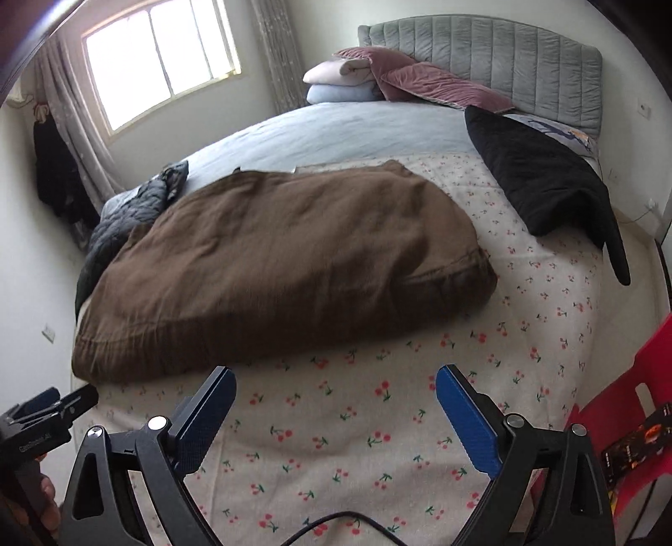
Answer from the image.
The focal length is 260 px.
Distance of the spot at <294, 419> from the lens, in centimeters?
About 20.8cm.

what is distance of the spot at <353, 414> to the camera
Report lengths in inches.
About 8.1in.

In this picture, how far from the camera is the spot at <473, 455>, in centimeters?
About 7.0cm.

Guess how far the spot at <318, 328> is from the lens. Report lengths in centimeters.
About 23.1cm.

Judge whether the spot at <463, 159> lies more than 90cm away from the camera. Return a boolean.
False

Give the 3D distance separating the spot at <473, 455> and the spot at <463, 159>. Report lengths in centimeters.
About 60.6cm.

